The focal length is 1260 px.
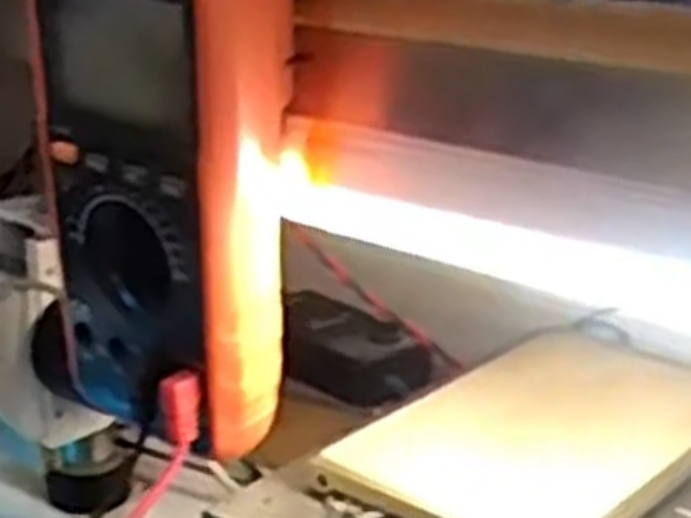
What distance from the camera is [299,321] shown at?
2.524ft

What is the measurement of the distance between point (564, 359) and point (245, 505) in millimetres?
182

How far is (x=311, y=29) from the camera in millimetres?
413

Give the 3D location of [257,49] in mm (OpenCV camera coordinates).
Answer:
(-28, -65, 393)

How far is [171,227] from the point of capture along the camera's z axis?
16.29 inches

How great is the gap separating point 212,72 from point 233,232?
57 millimetres

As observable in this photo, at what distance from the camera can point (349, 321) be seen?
2.558ft

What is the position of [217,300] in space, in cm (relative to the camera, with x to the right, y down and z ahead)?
(-4.2, 1.4, 41.4)

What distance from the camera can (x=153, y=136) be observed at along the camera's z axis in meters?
0.399

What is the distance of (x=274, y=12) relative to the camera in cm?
39.7

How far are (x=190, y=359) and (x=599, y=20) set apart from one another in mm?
176

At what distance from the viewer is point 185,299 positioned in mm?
426

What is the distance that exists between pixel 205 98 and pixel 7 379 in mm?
226

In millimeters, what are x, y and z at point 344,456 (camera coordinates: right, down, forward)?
(0, 81, 512)

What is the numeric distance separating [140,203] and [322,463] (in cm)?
14.8

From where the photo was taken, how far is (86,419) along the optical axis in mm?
592

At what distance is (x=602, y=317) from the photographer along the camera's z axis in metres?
0.738
